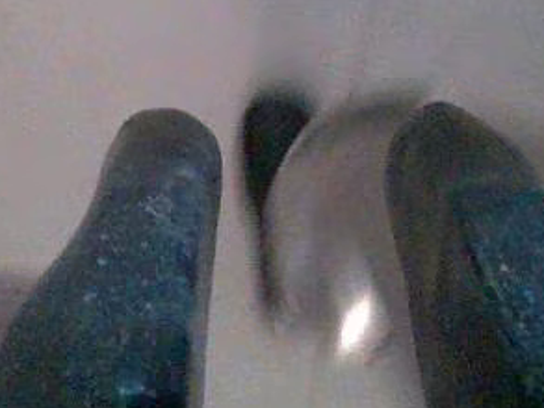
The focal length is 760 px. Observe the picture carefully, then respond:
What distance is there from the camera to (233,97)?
62.0 centimetres

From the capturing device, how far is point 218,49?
0.61 m

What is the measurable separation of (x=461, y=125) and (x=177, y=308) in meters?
0.05

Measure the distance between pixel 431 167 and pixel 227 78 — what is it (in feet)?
1.79

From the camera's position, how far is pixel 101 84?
2.013ft

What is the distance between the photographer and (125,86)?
614 mm

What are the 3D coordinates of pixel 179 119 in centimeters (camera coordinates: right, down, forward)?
(-1.2, -1.1, 9.2)

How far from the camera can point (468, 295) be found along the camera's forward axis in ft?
0.23

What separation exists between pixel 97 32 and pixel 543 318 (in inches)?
23.11

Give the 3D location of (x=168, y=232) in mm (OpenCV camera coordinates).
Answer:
(-10, 3, 69)

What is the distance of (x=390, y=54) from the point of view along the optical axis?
618 mm

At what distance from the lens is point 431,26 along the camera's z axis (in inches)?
24.21

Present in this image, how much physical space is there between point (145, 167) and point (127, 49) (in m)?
0.56

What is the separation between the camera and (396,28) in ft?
2.02

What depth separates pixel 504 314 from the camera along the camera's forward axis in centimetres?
6.4

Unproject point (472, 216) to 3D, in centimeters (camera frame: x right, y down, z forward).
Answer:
(1.9, 0.1, 7.2)

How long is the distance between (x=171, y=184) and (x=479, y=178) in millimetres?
31

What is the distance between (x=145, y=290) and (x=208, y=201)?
0.02 meters
